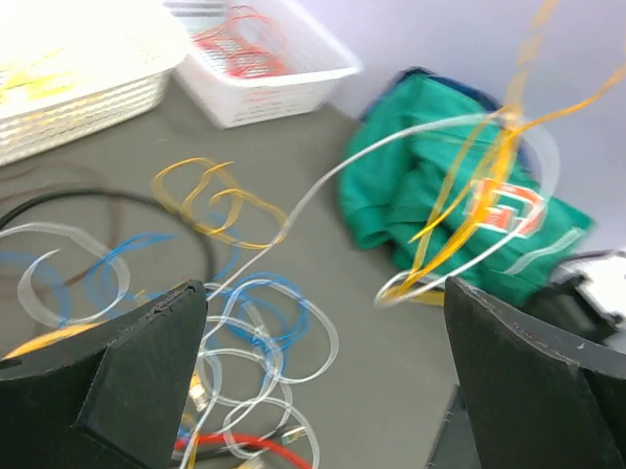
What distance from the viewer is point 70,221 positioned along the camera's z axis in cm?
42.3

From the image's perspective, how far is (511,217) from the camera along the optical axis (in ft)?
1.602

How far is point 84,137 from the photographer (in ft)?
1.630

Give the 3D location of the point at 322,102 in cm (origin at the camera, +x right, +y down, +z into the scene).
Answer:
(1.8, -23.9, 73.7)

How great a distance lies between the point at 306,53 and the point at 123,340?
2.299ft

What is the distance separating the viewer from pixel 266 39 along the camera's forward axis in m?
0.754

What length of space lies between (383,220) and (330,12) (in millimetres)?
413

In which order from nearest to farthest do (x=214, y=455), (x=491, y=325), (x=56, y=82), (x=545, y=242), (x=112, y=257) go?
(x=491, y=325), (x=214, y=455), (x=112, y=257), (x=545, y=242), (x=56, y=82)

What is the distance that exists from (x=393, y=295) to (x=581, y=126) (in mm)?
383

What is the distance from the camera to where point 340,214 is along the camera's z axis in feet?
1.865

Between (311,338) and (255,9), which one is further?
(255,9)

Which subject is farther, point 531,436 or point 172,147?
point 172,147

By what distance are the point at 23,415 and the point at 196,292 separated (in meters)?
0.078

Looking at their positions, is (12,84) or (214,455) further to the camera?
(12,84)

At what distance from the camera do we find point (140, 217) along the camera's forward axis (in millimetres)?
455

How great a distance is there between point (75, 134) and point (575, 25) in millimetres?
646

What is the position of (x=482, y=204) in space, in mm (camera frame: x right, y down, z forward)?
(200, -35, 478)

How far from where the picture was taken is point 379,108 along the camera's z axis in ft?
1.773

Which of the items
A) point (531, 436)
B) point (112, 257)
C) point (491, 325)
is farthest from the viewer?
point (112, 257)

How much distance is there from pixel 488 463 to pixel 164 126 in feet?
1.820

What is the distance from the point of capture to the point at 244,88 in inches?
20.02

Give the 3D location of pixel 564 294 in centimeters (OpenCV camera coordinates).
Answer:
(24.7, 5.9, 39.3)

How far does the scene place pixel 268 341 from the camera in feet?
1.354
